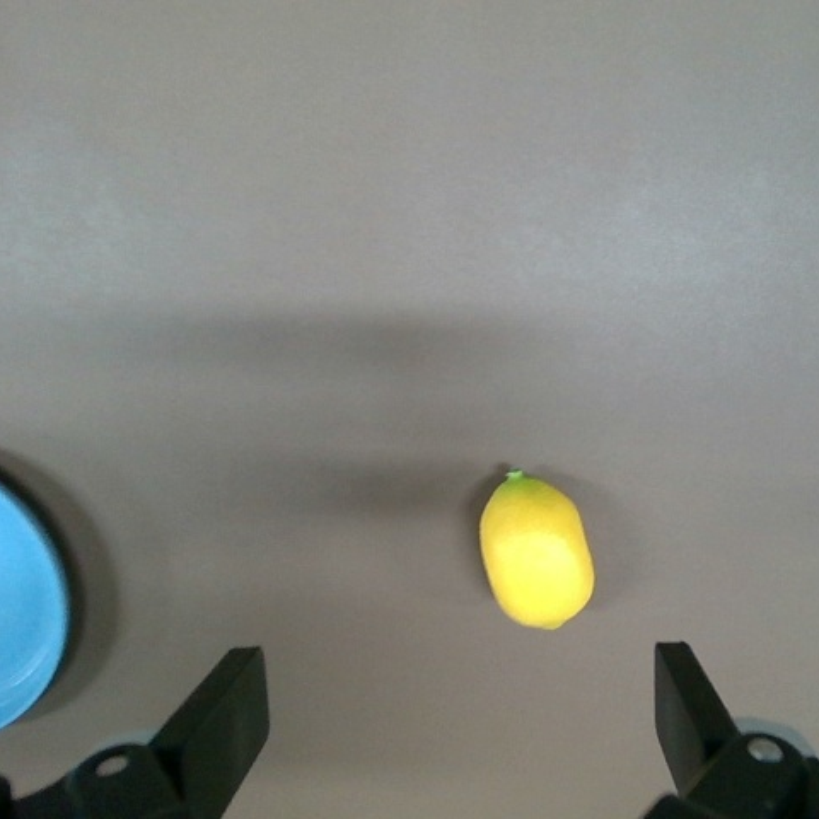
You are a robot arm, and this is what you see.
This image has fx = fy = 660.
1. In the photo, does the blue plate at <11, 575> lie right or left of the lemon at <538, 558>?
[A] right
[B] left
B
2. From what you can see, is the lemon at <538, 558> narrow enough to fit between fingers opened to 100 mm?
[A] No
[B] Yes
B
